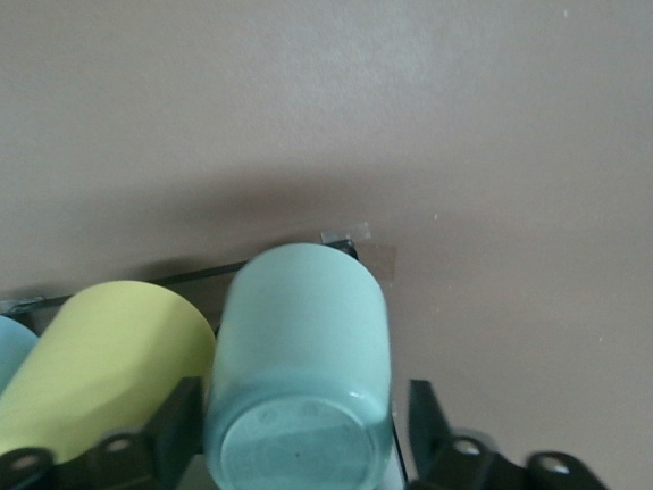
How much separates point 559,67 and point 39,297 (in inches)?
13.90

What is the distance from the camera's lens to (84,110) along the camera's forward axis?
0.26 metres

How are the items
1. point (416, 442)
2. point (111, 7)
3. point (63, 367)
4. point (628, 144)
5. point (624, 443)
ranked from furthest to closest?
1. point (624, 443)
2. point (628, 144)
3. point (111, 7)
4. point (63, 367)
5. point (416, 442)

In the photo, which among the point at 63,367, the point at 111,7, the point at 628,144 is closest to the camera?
the point at 63,367

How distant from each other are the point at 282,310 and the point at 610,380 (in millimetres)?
283

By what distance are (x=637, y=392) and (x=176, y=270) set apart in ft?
1.11

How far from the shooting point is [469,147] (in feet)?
0.87

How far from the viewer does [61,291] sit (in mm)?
283

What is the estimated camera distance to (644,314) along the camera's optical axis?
0.30 meters

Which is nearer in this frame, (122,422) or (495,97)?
(122,422)

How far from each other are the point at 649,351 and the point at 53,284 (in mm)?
408

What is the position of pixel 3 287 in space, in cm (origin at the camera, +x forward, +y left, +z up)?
(28.2, 20.4, -2.7)

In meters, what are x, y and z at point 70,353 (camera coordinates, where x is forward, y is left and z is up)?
(0.162, 0.093, -0.039)

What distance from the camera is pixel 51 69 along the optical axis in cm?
24.9

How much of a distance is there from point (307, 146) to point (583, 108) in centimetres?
17.1

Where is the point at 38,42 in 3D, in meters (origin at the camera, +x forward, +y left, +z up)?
(0.245, 0.161, 0.113)

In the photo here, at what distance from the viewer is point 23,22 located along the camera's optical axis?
0.795 ft

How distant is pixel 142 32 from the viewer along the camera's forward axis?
0.804 feet

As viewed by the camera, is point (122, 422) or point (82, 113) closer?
point (122, 422)

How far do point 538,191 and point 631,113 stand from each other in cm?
7.3

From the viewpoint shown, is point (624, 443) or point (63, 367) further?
point (624, 443)

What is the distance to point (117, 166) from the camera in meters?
0.26

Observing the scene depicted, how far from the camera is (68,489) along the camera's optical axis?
105 mm
